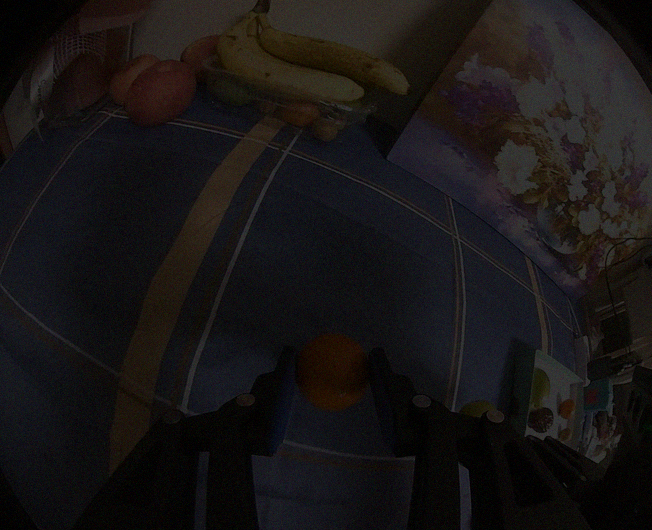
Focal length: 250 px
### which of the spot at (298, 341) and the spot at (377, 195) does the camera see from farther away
the spot at (377, 195)

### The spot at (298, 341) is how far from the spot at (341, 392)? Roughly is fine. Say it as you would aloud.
six centimetres

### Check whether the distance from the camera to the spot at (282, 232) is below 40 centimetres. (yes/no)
yes

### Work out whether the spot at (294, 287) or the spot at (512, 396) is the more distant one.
the spot at (512, 396)

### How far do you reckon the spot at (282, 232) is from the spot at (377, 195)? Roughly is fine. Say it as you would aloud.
eleven centimetres

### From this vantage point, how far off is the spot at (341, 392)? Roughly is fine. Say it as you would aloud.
ten centimetres

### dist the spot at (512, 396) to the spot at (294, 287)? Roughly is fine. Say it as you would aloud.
twenty-six centimetres

